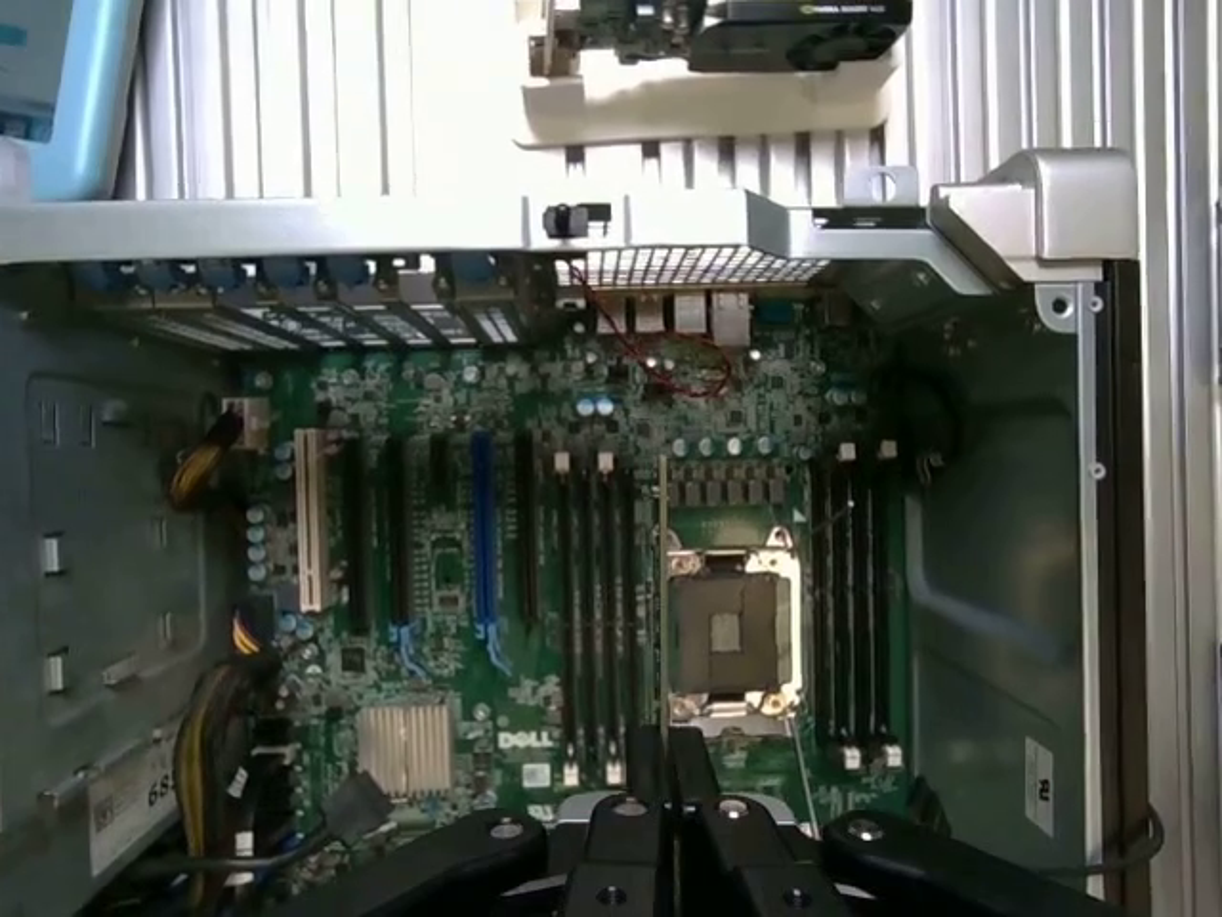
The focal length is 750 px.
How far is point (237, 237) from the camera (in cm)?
21.4
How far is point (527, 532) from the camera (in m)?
0.367
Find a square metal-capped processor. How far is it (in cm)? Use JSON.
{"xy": [722, 610], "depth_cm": 37.3}
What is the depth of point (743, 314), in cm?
34.3
